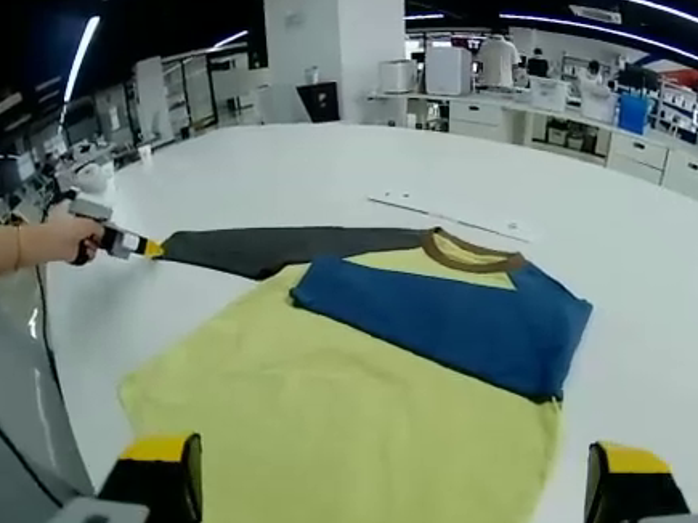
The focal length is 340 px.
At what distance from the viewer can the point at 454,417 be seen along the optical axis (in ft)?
0.747

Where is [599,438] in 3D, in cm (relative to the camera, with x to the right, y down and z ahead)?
(19.1, 13.7, 18.1)

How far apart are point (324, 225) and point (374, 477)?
39.2 cm

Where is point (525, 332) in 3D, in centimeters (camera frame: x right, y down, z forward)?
(16.7, 6.7, 28.5)

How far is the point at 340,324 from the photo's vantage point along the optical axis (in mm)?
332

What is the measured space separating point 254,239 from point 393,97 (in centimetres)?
213.5

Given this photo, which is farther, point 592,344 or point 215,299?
point 215,299

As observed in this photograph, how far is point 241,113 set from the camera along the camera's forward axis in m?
5.316

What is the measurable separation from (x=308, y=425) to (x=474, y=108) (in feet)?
7.290

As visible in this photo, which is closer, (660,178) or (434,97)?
(660,178)

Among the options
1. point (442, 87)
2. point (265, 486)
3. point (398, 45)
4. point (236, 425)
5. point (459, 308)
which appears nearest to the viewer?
point (265, 486)

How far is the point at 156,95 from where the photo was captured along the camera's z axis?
4834 mm

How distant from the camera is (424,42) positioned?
193.09 inches

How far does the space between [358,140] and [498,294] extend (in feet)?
2.721

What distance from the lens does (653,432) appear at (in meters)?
0.165

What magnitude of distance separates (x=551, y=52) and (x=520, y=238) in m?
6.285

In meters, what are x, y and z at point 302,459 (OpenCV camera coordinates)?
(-0.037, 0.142, 0.213)

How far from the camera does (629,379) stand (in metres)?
0.217

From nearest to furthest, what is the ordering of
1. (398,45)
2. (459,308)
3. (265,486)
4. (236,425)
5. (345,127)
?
1. (265,486)
2. (236,425)
3. (459,308)
4. (345,127)
5. (398,45)

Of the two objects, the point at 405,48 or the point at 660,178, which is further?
the point at 405,48

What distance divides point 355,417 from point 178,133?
6.470m

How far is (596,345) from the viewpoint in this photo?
259 millimetres

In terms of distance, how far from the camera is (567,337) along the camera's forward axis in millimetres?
268
